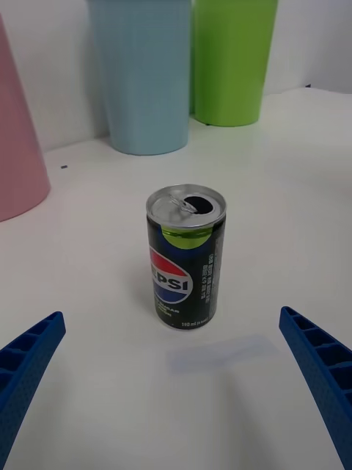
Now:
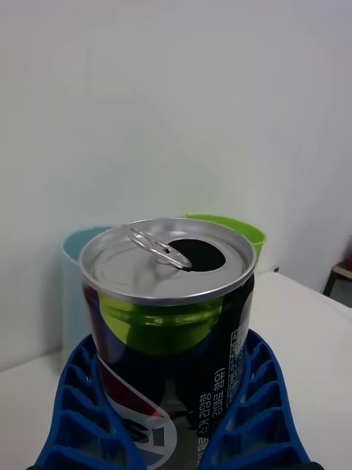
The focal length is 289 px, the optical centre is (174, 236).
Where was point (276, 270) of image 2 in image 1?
[307, 86]
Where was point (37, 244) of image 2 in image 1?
[68, 15]
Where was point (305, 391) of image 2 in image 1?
[322, 140]
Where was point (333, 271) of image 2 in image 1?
out of view
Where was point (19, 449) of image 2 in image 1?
[90, 170]
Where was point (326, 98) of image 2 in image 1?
out of view
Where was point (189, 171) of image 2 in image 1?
out of view
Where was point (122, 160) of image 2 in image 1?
out of view
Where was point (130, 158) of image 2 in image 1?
out of view
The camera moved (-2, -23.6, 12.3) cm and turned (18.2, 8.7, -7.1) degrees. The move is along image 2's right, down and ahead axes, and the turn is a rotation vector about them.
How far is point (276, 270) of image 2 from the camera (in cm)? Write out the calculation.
In image 1: (307, 86)
Lens distortion: small
Corrected for the turn = (307, 86) rotated by (-18.2, -8.7, 7.1) degrees = (257, 206)
Parallax in y = 206 - 270 = -64 px
Pixels from centre = 206 - 236 = -30 px
Depth = (focal length × move down - pixels from centre × move ahead) / parallax = (289 × (-23.6) - (-30) × 12.3) / (-64) = (-6820.4 - (-369)) / (-64) = -6451.4 / (-64) = 100.8 cm
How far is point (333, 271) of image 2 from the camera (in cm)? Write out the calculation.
In image 1: out of view, so can't triangulate
Depth by eye ≈ 139.3 cm
